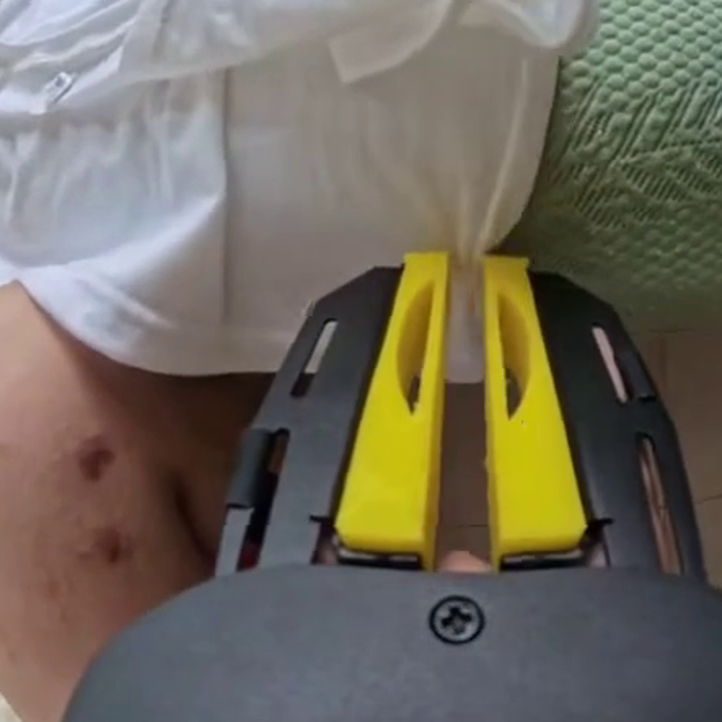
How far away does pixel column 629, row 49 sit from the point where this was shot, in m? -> Roughly 0.11 meters from the viewpoint.
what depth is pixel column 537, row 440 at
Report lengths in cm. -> Roughly 7 centimeters.
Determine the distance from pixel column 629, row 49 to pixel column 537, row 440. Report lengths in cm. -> The distance is about 13 centimeters.
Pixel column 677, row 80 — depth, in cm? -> Depth: 10 centimeters.
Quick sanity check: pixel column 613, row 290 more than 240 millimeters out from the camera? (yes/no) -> no
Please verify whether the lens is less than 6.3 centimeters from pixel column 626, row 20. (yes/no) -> no
